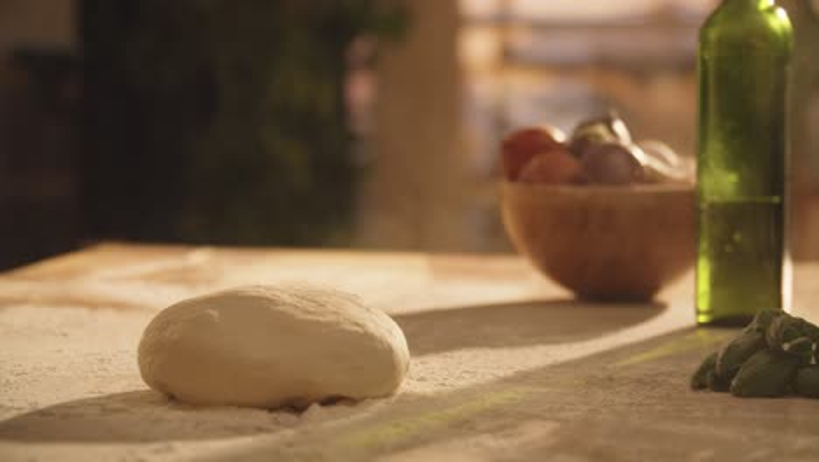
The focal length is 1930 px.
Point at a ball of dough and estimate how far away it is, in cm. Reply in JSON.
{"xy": [272, 349], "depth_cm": 151.0}
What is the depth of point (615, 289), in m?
2.083
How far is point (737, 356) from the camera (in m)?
1.582
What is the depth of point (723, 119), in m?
1.906
